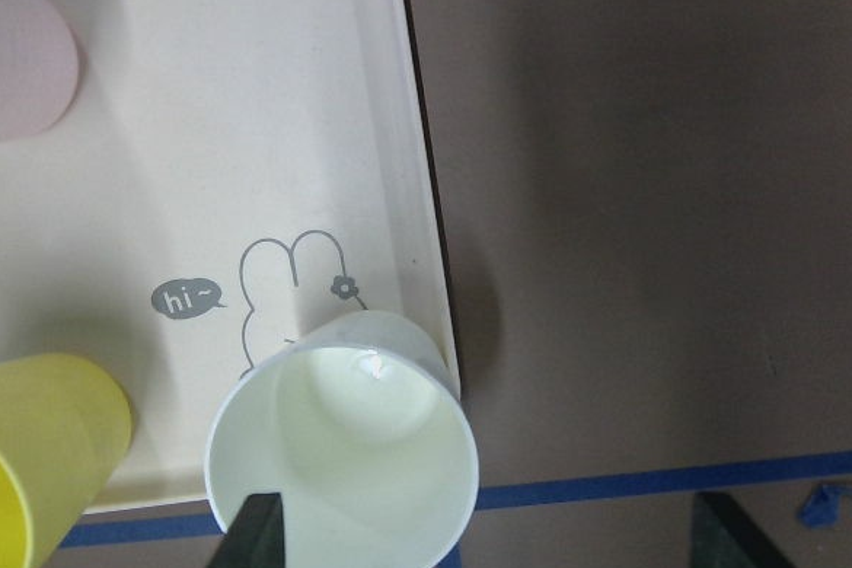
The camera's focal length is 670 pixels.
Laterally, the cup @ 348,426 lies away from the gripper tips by 5 cm to the left.
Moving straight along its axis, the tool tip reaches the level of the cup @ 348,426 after 10 cm.
